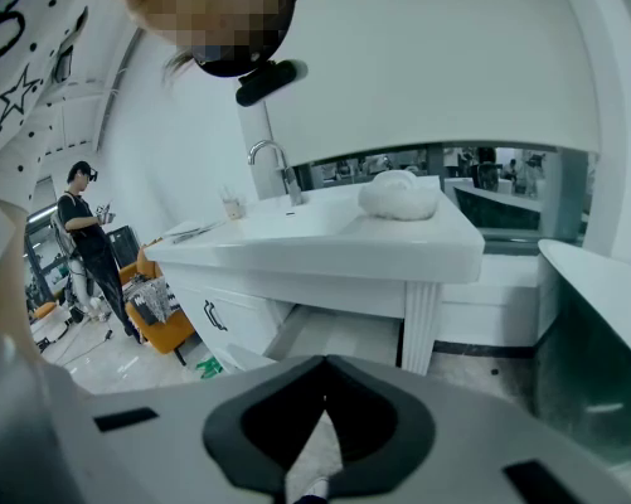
Say whether point x=320, y=297 is located less than 20 cm from the camera that shot this. True or false? false
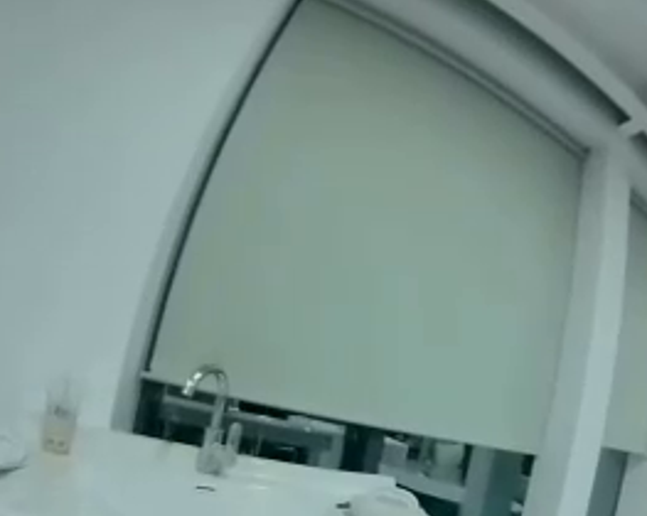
Say whether point x=323, y=335 is located less than 200 cm from the camera that shot this. True or false? true
